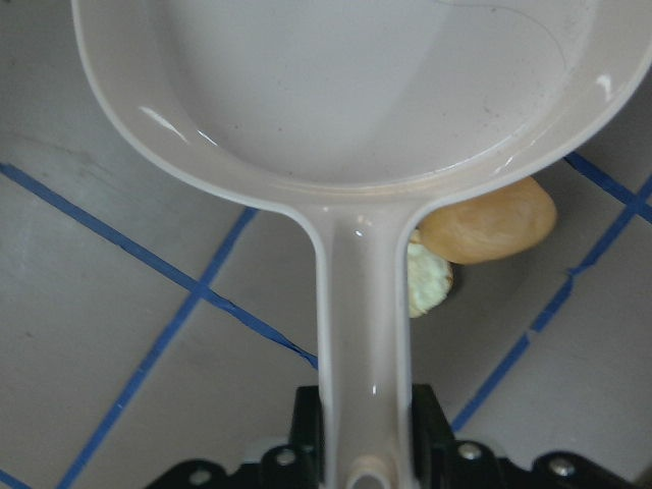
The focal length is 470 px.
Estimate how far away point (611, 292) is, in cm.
36.6
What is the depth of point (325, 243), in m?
0.167
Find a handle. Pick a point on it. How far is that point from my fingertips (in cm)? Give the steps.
Where the fingertips would meet: at (362, 415), depth: about 16.0 cm
Handle: at (363, 328), depth: about 16.3 cm
Forward = object depth - fingertip depth = 16.3 - 16.0 = 0.3 cm
Right of the fingertips: about 0.0 cm
Down from the fingertips: about -2.9 cm
Straight-line distance = sqrt(forward^2 + right^2 + down^2) = sqrt(0.3^2 + 0.0^2 + (-2.9)^2) = 2.9 cm
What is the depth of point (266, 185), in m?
0.209
